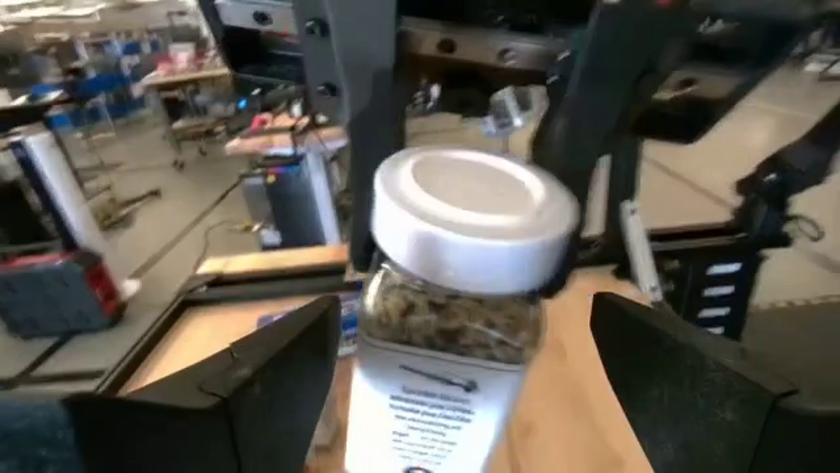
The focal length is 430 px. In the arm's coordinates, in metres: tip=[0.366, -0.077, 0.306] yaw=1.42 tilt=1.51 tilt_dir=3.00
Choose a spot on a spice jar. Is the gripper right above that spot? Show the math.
Spice jar: pixel (474, 218)
Going straight down, the gripper lands at: (462, 314)
Error right in the image ≈ 0.003 m
Error up in the image ≈ -0.020 m (measured parallel to the ground, though from here the point appears above the landing spot)
Image right, in the arm's axes = (cos(yaw), sin(yaw)) = (cos(1.42), sin(1.42)) = (0.150, 0.989)
Image up, in the arm's axes = (-sin(yaw), cos(yaw)) = (-0.989, 0.150)
Move = error right · image right + error up · image up = 0.003 · (0.150, 0.989) + (-0.020) · (-0.989, 0.150) = (0.020, 0.000) m
Target = tip + move = (0.366, -0.077) + (0.020, 0.000) = (0.386, -0.077) m
Length of the move = √(0.020² + 0.000²) = 0.02000 m
Lined up (within 0.02 m)? 0.02000 ≥ 0.02, so no
